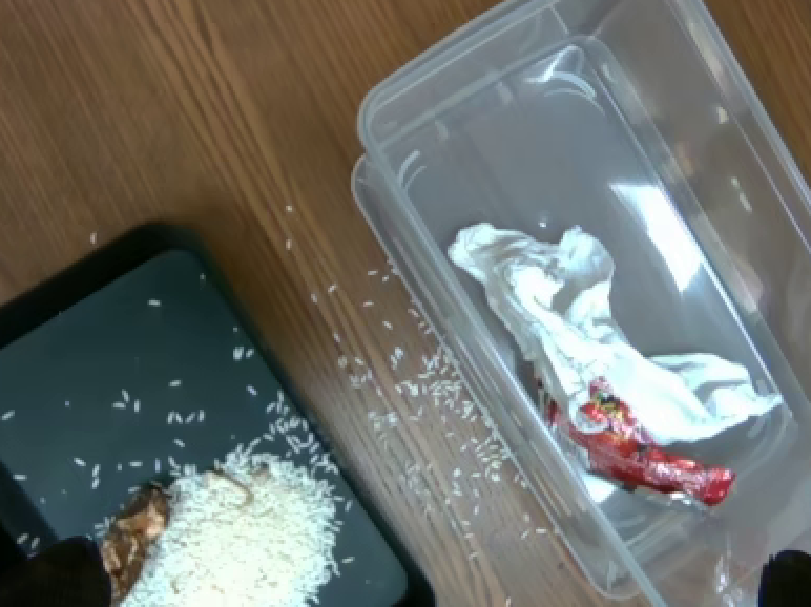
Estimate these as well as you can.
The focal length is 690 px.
For alignment with the black tray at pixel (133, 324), would you move the gripper left or right?
Answer: Left
How far to go forward till I'm level with the black tray? Round it. Write numbers in words.
Answer: Twenty-eight centimetres
